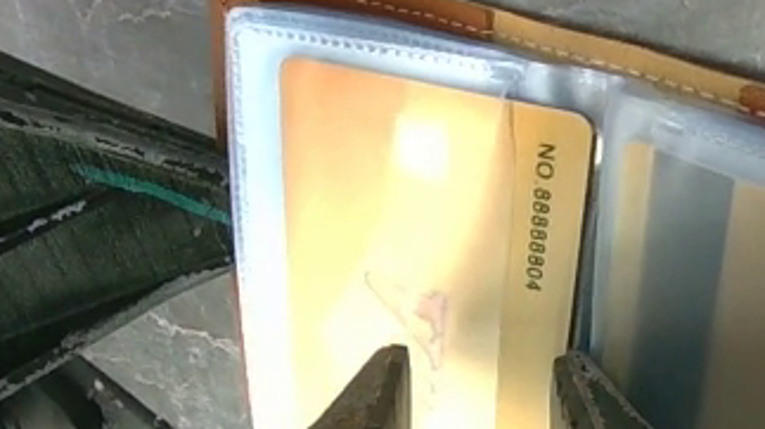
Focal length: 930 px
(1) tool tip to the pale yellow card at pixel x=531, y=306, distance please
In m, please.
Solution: 0.013 m.
